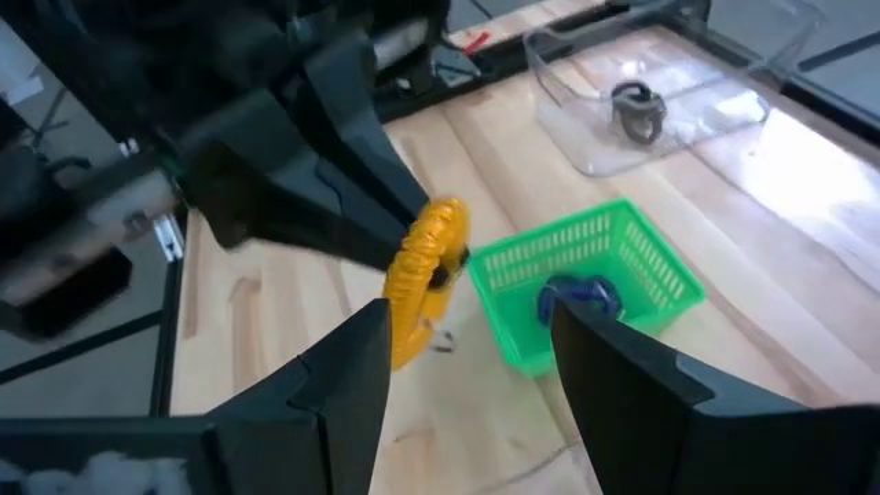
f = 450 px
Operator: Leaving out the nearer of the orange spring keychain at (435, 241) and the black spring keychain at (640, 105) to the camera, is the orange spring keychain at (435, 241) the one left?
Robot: No
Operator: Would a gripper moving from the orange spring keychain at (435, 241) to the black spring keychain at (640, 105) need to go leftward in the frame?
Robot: No
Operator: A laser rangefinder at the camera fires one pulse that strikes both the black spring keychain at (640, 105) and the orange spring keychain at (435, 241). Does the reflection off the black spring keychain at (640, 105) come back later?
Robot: Yes
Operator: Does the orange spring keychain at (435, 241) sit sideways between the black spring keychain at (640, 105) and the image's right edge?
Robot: No
